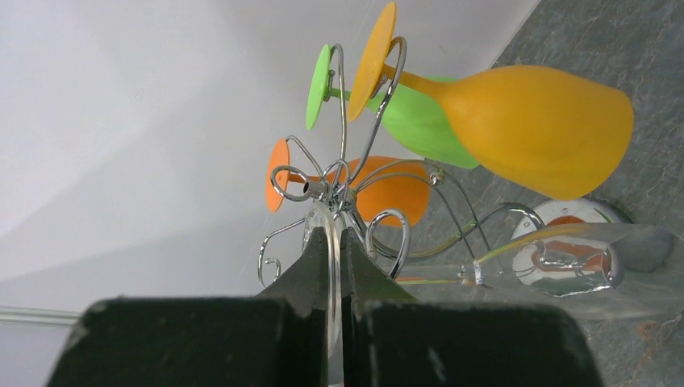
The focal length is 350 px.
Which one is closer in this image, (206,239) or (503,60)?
(503,60)

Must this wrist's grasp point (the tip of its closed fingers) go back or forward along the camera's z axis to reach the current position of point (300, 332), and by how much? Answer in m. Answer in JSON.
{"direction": "back", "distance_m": 0.104}

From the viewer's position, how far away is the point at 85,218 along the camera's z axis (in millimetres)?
727

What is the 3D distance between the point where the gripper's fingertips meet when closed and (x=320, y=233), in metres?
0.017

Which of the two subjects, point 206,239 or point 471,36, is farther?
point 206,239

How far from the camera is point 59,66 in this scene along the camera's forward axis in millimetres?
528

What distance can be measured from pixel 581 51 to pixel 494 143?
0.352 m

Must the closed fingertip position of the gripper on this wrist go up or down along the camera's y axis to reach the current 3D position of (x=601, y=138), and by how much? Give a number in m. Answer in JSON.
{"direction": "up", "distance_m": 0.054}

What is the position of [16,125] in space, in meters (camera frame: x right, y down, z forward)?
(-0.541, -0.116, 0.578)

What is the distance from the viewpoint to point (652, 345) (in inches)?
12.84

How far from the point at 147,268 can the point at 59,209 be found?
9.36 inches

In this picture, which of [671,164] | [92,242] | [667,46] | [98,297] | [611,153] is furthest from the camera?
[98,297]

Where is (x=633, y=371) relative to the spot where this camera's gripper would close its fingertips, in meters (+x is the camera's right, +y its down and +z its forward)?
(0.284, 0.153, 0.184)

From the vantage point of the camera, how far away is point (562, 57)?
484mm

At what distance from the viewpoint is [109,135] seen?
614mm

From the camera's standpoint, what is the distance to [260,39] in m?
0.549

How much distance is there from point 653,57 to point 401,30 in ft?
1.088

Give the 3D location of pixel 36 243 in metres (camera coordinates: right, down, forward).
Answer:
(-0.659, 0.105, 0.749)

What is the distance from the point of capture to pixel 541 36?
1.721ft

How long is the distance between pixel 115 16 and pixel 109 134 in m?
0.208

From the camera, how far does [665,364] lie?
0.316 metres

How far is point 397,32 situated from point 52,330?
108.1cm

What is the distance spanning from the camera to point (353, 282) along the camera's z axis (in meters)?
0.087

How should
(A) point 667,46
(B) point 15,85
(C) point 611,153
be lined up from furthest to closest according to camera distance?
1. (B) point 15,85
2. (A) point 667,46
3. (C) point 611,153

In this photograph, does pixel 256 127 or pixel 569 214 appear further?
pixel 256 127

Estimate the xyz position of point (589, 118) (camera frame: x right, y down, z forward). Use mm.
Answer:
(162, -49, 225)

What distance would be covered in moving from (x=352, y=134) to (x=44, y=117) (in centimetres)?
52.9
